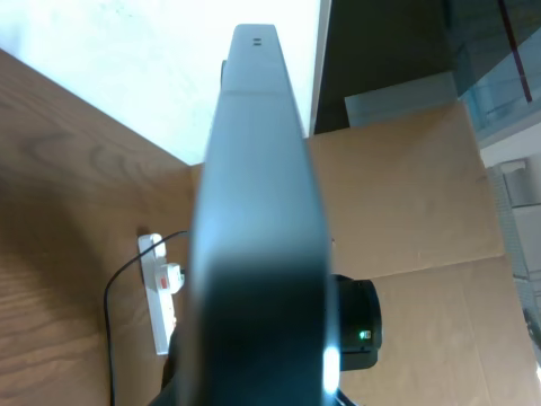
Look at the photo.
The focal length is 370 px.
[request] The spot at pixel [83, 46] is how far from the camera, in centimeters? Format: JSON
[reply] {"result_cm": 42.0}
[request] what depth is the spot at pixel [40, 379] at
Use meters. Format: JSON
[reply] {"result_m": 0.344}
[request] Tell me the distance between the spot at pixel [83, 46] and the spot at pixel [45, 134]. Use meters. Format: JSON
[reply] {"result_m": 0.116}
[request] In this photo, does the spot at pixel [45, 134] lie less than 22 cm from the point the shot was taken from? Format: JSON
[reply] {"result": false}
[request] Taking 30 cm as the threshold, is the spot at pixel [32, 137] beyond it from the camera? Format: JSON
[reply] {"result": true}
